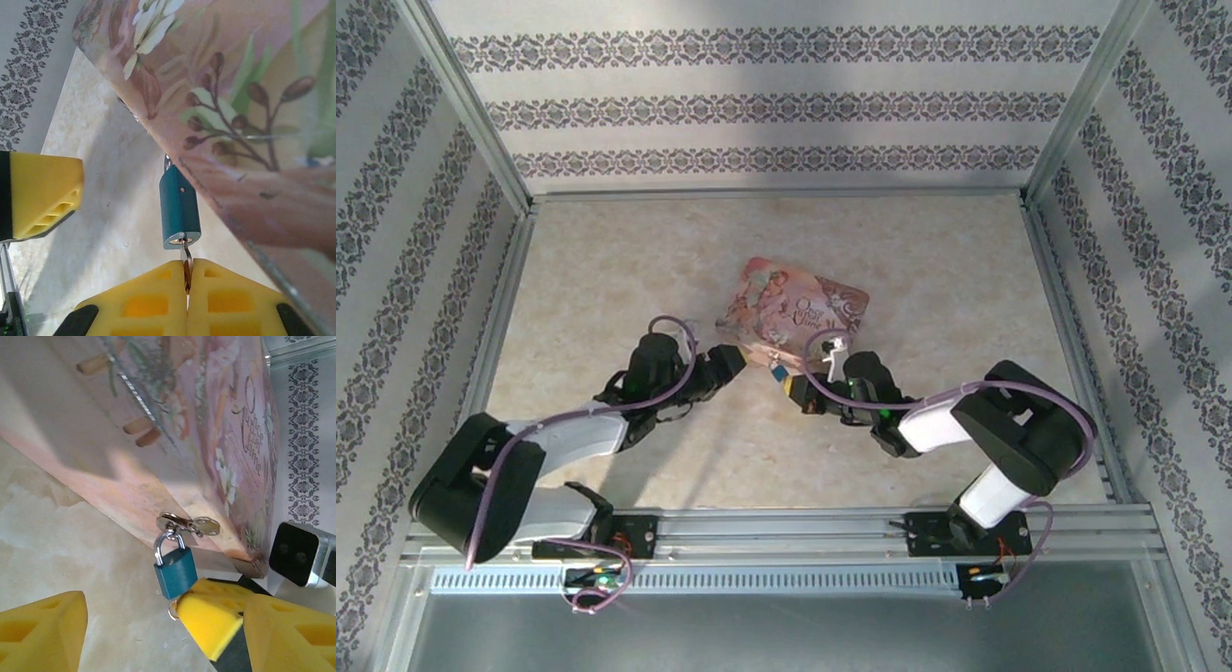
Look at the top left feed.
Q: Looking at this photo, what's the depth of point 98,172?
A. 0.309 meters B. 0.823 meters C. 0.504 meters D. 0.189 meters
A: A
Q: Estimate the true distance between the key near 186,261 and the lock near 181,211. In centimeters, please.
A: 1.7 centimeters
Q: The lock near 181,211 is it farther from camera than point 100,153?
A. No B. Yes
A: A
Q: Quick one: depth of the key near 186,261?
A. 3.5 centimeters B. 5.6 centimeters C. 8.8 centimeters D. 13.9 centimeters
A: C
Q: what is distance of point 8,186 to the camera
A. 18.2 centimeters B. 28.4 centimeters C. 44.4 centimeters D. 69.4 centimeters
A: A
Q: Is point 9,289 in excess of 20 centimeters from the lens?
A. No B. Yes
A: B
